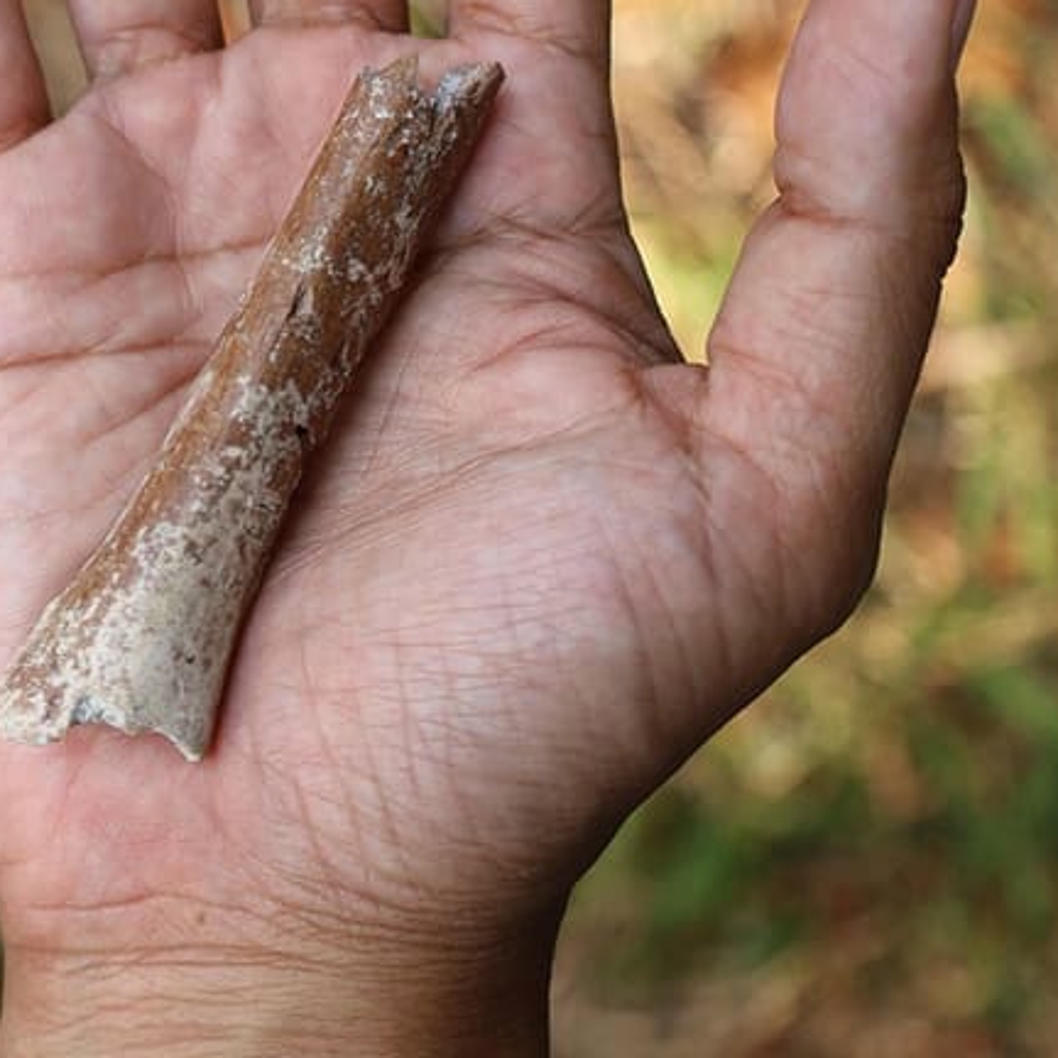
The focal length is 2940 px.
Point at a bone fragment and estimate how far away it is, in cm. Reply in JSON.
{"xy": [248, 424], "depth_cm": 32.5}
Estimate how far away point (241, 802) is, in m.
0.317
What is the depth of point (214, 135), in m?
0.357
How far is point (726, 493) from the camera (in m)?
0.314
